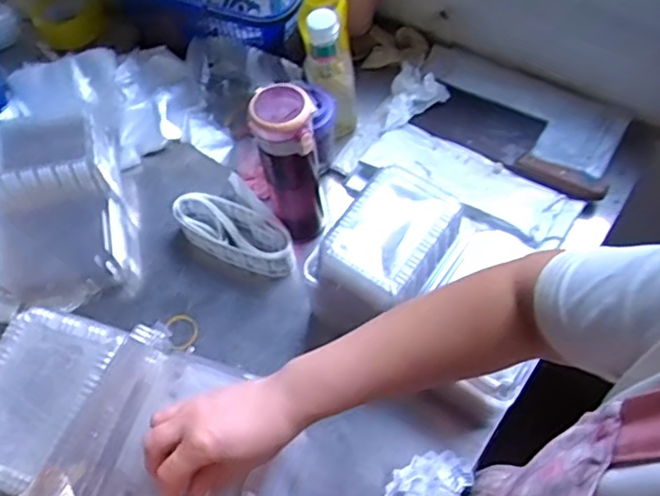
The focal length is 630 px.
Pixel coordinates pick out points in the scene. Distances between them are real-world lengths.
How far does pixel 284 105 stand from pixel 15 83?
0.498m

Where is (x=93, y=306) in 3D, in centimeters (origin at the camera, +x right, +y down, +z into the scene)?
(-33.0, 8.2, 87.5)

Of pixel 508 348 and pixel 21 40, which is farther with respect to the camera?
pixel 21 40

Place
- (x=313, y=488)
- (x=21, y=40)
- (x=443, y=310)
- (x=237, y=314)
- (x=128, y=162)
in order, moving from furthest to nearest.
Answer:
(x=21, y=40)
(x=128, y=162)
(x=237, y=314)
(x=313, y=488)
(x=443, y=310)

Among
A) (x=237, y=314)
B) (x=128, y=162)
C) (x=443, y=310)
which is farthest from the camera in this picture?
(x=128, y=162)

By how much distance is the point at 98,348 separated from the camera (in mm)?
538

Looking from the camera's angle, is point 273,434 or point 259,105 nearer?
point 273,434

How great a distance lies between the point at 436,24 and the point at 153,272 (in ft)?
1.920

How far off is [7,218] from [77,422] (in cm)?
43.3

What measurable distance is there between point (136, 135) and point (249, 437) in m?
0.581

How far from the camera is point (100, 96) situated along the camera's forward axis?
3.059 feet

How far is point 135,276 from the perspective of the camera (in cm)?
85.4

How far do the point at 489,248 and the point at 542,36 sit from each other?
0.362 metres

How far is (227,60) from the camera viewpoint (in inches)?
35.96

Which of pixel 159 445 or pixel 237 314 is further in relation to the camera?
pixel 237 314

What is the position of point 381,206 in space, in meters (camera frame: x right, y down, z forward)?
(0.056, -0.045, 0.679)

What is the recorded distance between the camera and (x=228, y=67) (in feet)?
3.004

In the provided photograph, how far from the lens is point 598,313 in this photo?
38.6 cm

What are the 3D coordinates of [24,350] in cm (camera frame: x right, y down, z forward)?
(-26.4, 8.8, 54.1)

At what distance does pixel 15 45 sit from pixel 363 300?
2.579 ft

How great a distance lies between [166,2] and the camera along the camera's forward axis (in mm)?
895

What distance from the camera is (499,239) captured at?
29.83 inches

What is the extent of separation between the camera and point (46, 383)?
0.526 m
